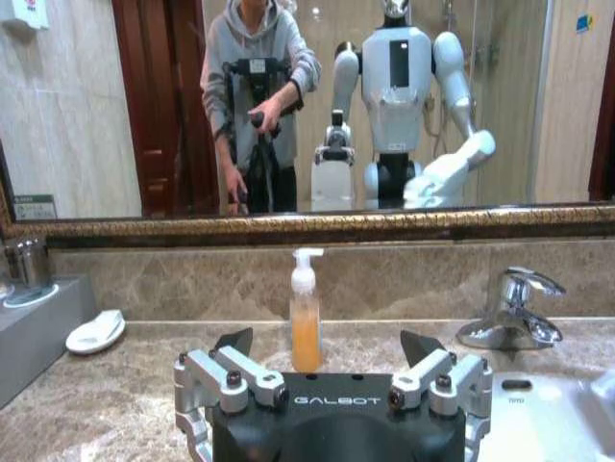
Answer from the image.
Operator: what's the real distance the surface at (x=199, y=320) to the surface at (x=528, y=104)
Robot: 2.068 metres
Operator: what's the real distance the surface at (x=518, y=280) to the surface at (x=391, y=125)
Robot: 0.667 metres
Operator: what's the real distance the surface at (x=439, y=313) to the surface at (x=531, y=97)
Robot: 1.805 metres
